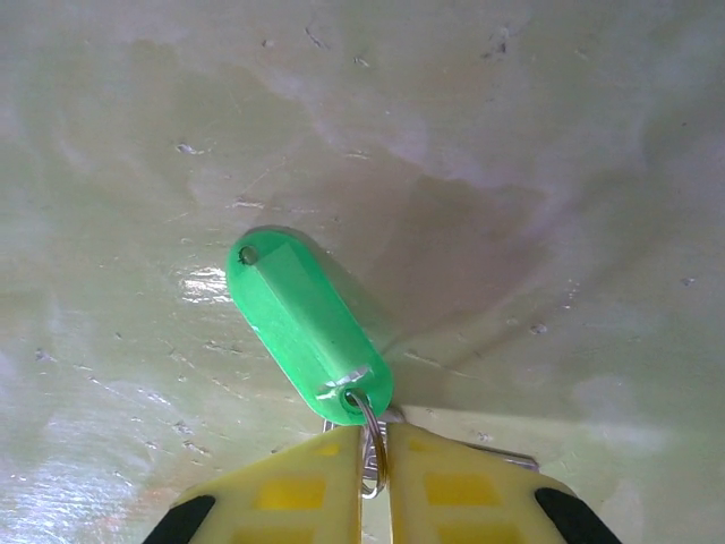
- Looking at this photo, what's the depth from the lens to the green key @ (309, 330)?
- 0.09 meters.
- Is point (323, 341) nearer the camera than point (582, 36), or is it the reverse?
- Point (582, 36).
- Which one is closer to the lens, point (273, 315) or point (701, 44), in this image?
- Point (701, 44).
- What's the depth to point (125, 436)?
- 0.12 meters.
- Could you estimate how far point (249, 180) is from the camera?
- 0.09 meters.
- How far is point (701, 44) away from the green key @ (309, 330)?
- 0.08 meters.
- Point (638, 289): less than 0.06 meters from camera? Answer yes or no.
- No.
